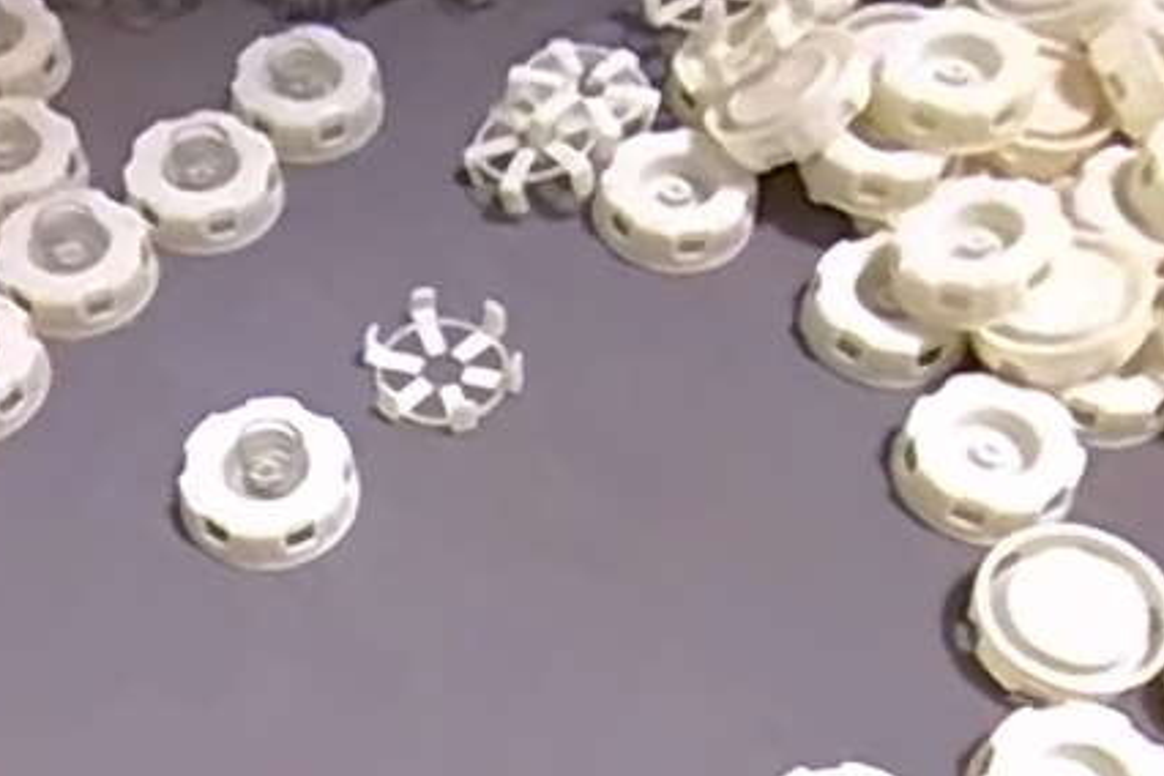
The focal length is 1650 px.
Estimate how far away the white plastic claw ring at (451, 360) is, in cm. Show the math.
Opposite edges: (361, 358), (522, 358)
True span ≈ 6.2 cm
Apparent span = 522 - 361 = 161 px
Depth = focal length * true span / apparent span = 1650 * 6.2 / 161 = 63.5 cm
